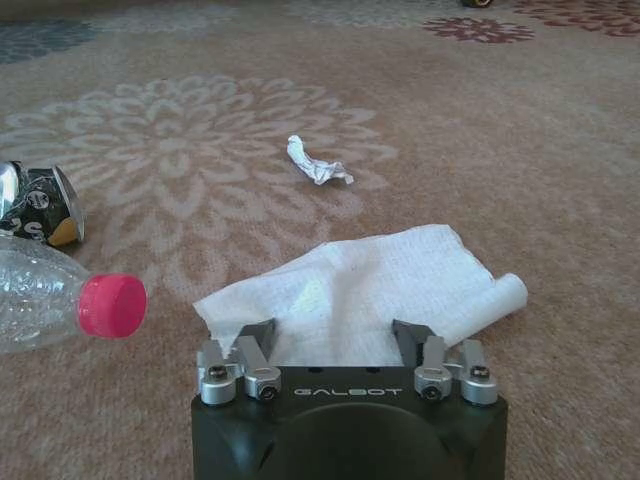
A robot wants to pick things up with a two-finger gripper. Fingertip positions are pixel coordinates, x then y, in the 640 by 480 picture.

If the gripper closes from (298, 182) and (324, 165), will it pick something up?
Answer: Yes

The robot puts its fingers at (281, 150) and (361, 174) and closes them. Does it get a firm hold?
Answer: Yes

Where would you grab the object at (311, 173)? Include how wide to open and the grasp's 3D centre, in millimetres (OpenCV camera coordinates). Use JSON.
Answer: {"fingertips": [[287, 181], [333, 161]], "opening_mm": 54, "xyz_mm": [-4, -63, 348]}

